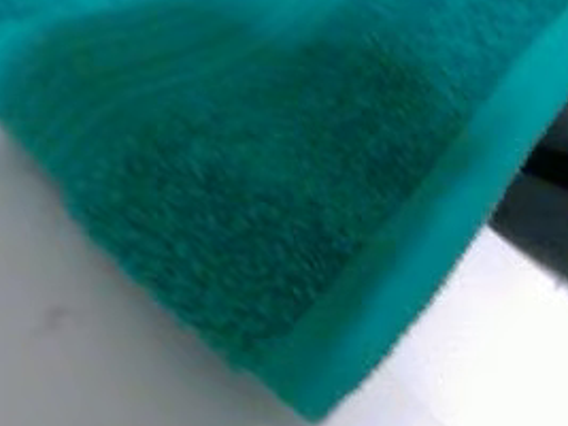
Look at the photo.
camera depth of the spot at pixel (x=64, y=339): 16.8cm
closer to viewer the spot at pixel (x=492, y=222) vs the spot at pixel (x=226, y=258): the spot at pixel (x=226, y=258)
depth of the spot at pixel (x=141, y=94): 19.8cm
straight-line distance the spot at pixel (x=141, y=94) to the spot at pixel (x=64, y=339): 6.2cm
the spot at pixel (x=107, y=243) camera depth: 18.1cm
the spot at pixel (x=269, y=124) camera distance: 21.1cm
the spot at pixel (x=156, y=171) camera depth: 19.1cm
